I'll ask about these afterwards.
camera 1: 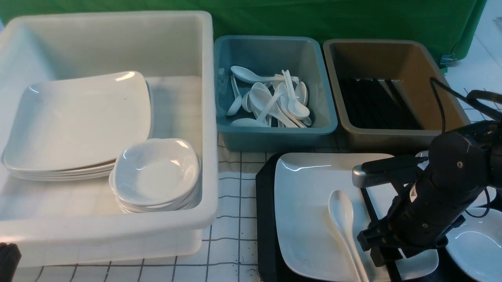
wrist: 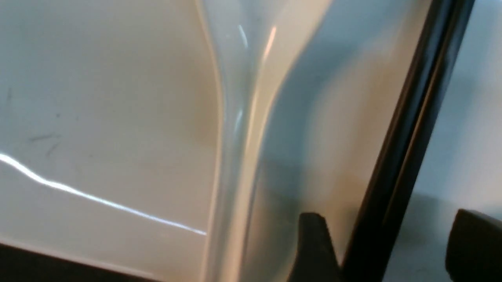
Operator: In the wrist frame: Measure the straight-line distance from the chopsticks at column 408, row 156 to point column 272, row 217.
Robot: 5.3 centimeters.
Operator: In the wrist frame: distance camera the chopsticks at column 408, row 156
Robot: 11.8 centimeters.
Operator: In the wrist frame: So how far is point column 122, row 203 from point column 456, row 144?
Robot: 12.2 centimeters.
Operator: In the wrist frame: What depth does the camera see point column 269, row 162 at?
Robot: 12.9 centimeters.
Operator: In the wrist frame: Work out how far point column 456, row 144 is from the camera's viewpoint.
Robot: 12.5 centimeters.
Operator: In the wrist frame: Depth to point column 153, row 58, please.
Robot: 11.9 centimeters.
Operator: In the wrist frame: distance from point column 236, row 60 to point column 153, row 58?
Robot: 2.8 centimeters.
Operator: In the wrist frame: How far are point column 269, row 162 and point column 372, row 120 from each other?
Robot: 3.9 centimeters.
